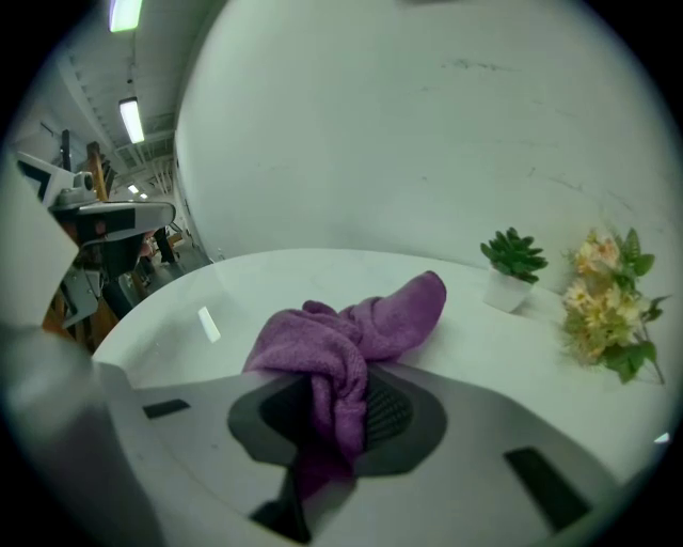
The z-distance from the camera to the cloth at (352,331) is 10.3 centimetres.
From where the picture was taken, the spot at pixel (439,234) is about 24.0 centimetres away.
Out of the spot at pixel (371,377) and the spot at pixel (444,211), closest to the camera is the spot at pixel (371,377).
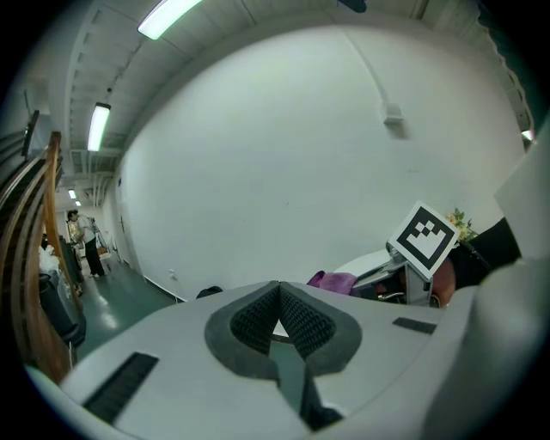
The z-distance from the camera to the cloth at (333,281) is 16.5 centimetres.
From where the picture was taken, the spot at pixel (187,156) is about 75.1 centimetres away.
Out of the spot at pixel (263,319) and the spot at pixel (336,156), closest to the camera is the spot at pixel (263,319).
